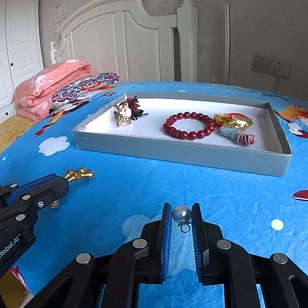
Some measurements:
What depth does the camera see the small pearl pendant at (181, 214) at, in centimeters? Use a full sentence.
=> The estimated depth of the small pearl pendant at (181, 214) from the camera is 11.3 cm.
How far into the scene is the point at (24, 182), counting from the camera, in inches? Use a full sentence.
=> From the lens, the point at (24, 182) is about 8.8 in away.
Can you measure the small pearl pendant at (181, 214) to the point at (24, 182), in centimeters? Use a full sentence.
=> The direct distance between the small pearl pendant at (181, 214) and the point at (24, 182) works out to 24.3 cm.
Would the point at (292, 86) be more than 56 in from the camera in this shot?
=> no
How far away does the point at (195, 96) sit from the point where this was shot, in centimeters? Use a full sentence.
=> The estimated depth of the point at (195, 96) from the camera is 32.6 cm.
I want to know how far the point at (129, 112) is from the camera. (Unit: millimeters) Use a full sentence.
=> The camera sees the point at (129, 112) at a depth of 314 mm.
